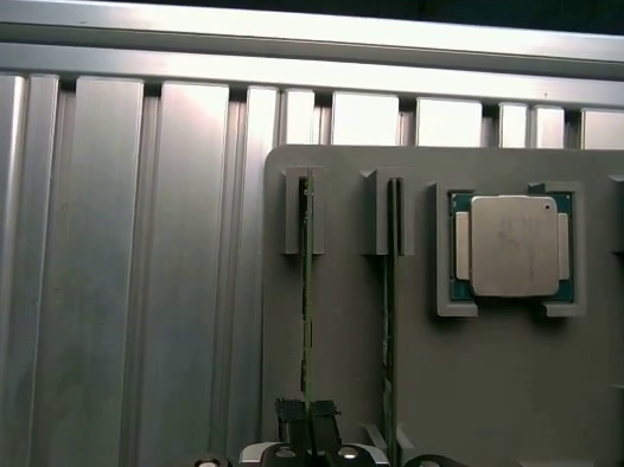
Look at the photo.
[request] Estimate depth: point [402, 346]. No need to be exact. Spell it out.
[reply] twenty-one centimetres
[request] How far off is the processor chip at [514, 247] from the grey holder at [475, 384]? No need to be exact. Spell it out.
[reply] six centimetres
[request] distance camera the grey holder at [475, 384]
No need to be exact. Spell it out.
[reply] twenty-one centimetres
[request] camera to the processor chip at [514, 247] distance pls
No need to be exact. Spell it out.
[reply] twenty centimetres
